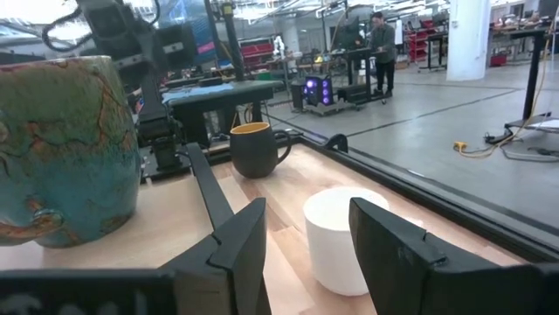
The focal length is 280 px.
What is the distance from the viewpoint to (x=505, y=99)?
4.166 metres

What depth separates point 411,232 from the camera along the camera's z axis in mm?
74

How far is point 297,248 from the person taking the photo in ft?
1.264

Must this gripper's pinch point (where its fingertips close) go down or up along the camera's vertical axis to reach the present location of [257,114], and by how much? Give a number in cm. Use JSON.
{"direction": "up", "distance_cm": 25.5}

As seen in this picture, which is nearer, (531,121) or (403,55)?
(531,121)

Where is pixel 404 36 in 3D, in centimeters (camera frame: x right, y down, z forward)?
(256.2, -252.3, 580.7)

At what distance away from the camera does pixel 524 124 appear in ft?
9.163

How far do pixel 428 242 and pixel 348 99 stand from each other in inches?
196.68

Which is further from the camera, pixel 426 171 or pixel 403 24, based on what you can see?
pixel 403 24

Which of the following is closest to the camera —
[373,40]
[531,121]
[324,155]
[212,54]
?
[324,155]

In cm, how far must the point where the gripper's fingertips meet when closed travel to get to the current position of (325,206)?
21.4

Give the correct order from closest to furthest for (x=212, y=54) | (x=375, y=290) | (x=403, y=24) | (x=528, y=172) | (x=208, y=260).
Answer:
1. (x=208, y=260)
2. (x=375, y=290)
3. (x=212, y=54)
4. (x=528, y=172)
5. (x=403, y=24)

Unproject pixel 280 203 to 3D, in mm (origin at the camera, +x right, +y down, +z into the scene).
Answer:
(0, 80, 505)

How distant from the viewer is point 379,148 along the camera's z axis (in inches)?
123.80

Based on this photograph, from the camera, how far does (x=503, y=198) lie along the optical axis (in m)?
2.010

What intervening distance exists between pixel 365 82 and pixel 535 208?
3.427 meters

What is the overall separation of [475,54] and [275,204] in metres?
5.777

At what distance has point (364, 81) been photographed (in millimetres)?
5067

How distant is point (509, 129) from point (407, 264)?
147.43 inches

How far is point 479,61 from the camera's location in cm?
483.4

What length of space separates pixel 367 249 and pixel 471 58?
6.061 metres

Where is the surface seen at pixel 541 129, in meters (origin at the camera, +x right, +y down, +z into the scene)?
(2.466, -0.270, 2.645)

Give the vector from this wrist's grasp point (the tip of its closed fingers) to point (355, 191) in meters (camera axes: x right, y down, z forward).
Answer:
(0.078, 0.020, 0.223)

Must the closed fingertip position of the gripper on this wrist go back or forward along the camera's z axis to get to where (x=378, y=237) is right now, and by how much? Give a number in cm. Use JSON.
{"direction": "back", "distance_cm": 3.0}

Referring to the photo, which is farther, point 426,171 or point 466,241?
point 426,171

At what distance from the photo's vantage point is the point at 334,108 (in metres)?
4.752

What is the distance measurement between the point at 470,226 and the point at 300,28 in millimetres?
5549
